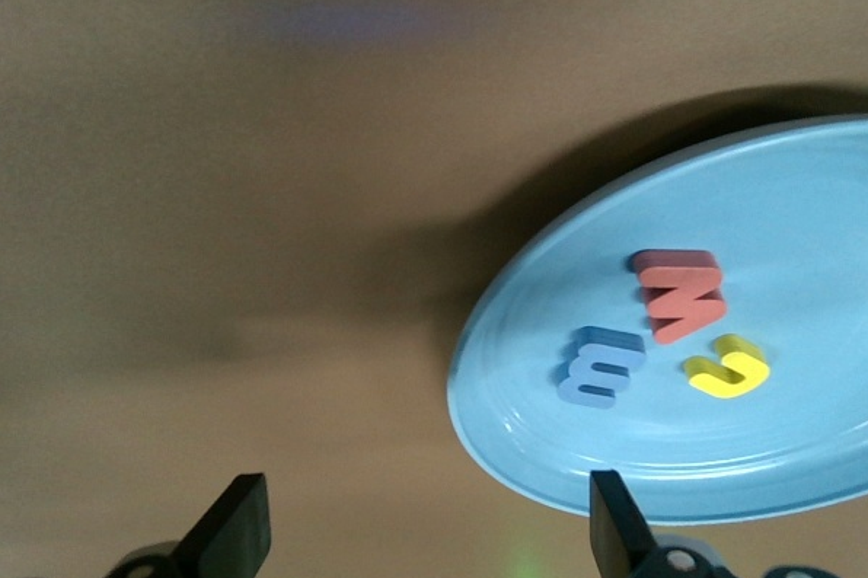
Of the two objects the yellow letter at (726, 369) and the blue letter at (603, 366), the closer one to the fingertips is the blue letter.
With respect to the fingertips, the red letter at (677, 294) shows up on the right side of the frame.
